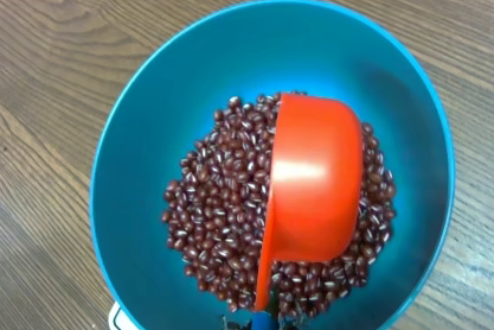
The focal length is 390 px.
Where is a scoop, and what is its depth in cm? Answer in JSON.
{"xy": [316, 158], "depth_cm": 12.0}
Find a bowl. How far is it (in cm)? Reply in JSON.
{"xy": [271, 45], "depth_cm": 20.1}
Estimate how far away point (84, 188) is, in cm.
32.3
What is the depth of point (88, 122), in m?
0.334
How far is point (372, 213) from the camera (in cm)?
20.1
